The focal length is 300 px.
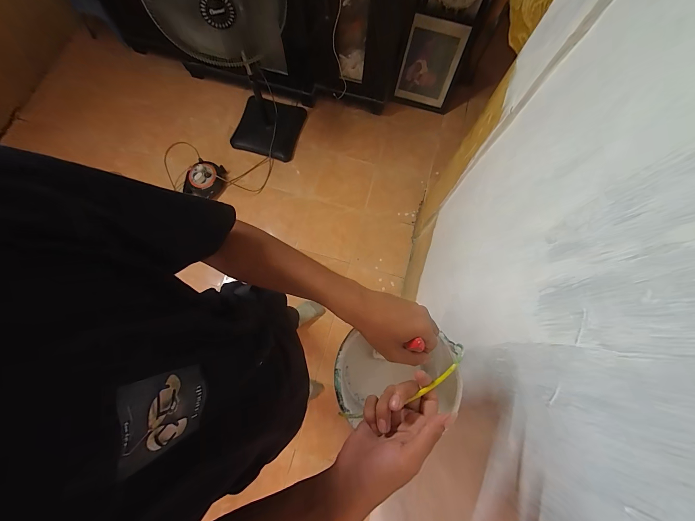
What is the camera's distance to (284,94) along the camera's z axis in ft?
5.537

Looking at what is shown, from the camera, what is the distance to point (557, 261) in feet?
1.346

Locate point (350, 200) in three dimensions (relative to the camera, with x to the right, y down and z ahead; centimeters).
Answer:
(1.9, -32.9, 162.3)

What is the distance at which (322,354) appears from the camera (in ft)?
4.756

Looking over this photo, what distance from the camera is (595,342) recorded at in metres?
0.314

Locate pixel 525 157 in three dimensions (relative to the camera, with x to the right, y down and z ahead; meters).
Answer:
(0.371, -0.214, 0.616)

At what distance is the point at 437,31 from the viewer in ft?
4.932

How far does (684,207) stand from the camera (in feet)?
0.865

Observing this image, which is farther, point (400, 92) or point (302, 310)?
point (400, 92)

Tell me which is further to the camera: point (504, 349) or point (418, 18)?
point (418, 18)

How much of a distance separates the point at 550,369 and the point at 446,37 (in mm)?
1756

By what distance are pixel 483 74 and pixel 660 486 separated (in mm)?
2198

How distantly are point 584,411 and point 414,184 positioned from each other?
1.459 metres

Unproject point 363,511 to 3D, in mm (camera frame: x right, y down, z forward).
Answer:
(15, 236, 278)

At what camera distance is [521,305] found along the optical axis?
18.25 inches

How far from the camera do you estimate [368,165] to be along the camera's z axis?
1678 millimetres

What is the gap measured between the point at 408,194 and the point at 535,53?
0.986 meters

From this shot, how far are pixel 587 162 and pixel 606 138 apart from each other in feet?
0.107

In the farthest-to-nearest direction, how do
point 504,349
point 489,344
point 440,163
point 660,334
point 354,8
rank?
point 440,163 > point 354,8 > point 489,344 > point 504,349 > point 660,334

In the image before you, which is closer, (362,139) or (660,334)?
(660,334)

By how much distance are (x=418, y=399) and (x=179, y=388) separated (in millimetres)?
234

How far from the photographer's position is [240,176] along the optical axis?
1.634 metres

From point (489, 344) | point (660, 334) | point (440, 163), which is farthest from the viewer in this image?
point (440, 163)
